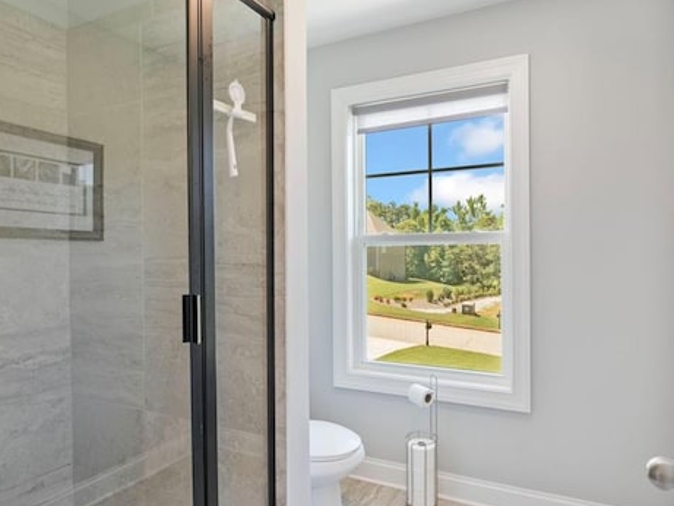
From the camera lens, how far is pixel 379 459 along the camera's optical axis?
2.47 meters

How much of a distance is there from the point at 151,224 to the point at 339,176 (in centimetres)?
113

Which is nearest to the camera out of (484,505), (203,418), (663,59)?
(203,418)

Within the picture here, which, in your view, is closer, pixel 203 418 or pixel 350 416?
pixel 203 418

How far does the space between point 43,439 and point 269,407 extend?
948 mm

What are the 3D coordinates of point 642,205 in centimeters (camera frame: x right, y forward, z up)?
(129, 185, 20)

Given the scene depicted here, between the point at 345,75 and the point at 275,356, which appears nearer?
the point at 275,356

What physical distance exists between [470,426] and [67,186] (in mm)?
2031

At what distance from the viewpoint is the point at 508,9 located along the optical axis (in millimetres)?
2137

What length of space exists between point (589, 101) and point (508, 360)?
1.24 meters

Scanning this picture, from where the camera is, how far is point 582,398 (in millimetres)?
1966

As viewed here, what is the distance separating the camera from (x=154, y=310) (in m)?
1.71

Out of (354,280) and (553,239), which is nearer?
(553,239)

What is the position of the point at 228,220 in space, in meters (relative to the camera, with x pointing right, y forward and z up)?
(-0.35, 1.56, 0.11)

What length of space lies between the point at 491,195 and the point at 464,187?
15cm

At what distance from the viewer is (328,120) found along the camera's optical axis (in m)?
2.63

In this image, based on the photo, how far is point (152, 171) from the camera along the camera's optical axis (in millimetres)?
1729

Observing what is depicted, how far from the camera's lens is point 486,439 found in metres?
2.19

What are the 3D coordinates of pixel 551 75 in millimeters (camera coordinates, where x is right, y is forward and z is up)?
(978, 2042, 805)

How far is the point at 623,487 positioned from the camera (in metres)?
1.88

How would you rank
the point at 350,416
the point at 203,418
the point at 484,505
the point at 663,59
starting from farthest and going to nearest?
the point at 350,416
the point at 484,505
the point at 663,59
the point at 203,418

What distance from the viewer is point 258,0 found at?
1.59 m

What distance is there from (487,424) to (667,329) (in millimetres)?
906
